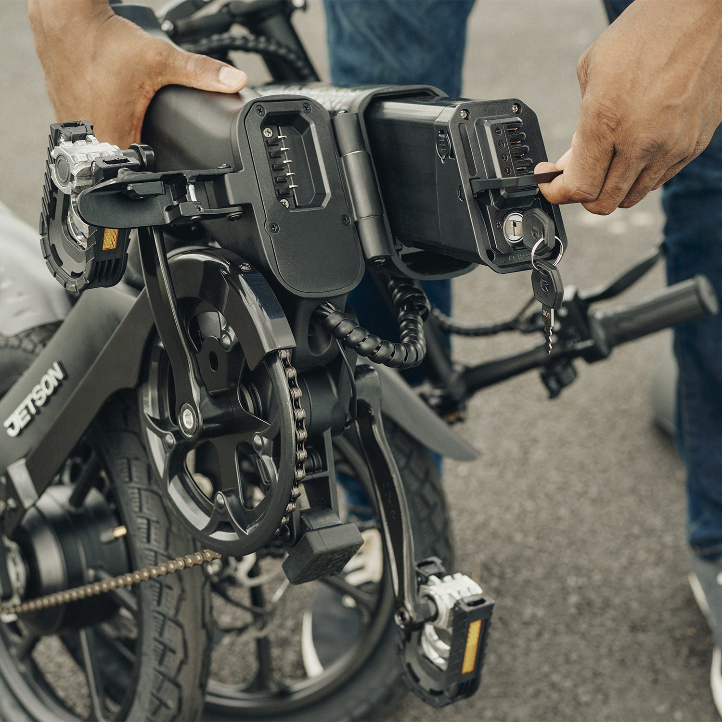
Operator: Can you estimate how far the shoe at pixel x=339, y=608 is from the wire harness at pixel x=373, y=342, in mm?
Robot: 517
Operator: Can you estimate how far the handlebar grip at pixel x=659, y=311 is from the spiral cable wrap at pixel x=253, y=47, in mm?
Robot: 395
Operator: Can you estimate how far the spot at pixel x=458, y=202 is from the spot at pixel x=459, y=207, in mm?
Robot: 3
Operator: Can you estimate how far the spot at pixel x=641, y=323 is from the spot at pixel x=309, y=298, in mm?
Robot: 443
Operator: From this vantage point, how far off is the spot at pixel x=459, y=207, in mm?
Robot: 729
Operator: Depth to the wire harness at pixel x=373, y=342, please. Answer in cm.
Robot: 75.1
